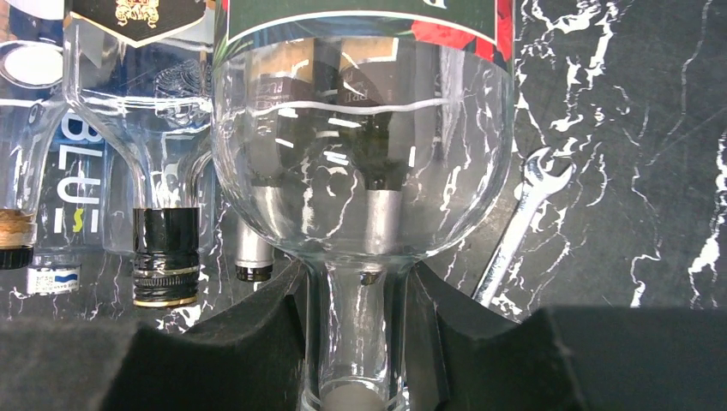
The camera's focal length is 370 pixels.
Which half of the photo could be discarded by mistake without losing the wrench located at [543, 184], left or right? left
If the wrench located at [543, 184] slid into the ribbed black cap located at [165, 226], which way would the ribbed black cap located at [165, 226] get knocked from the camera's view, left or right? left
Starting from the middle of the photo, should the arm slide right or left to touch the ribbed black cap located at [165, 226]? left
